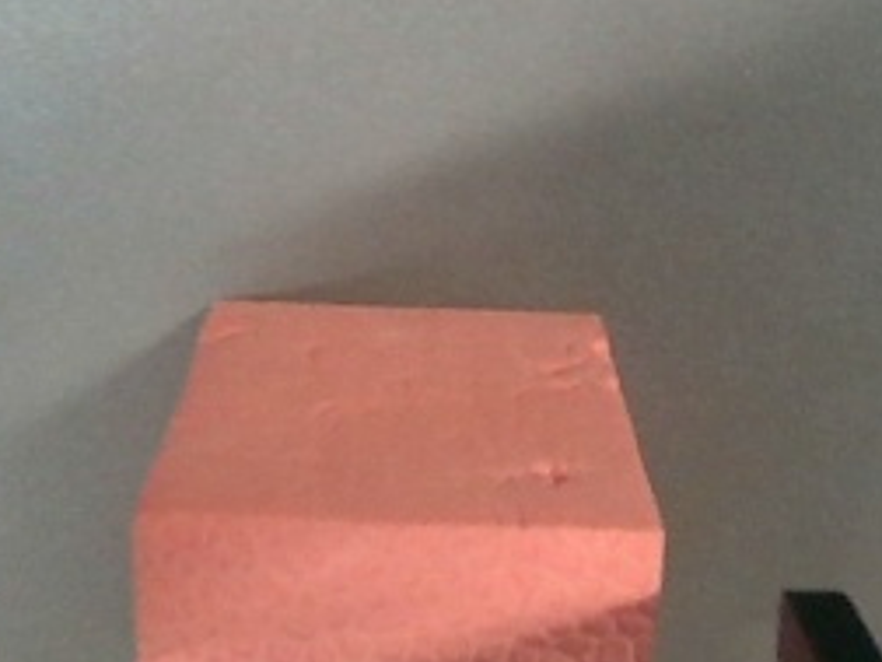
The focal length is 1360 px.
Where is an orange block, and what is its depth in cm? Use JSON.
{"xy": [397, 520], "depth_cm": 15.1}
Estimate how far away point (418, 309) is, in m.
0.210
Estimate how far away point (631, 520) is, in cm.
15.4
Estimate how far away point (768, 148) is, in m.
0.203
